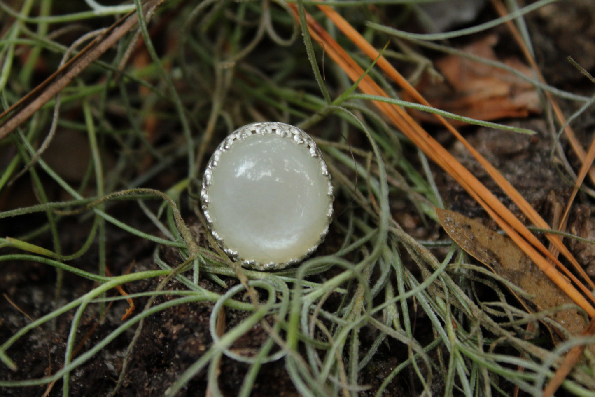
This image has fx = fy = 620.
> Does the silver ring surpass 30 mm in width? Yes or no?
No.
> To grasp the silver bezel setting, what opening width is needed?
About 18 mm.
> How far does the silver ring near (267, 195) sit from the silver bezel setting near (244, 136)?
It comes to 9 mm.
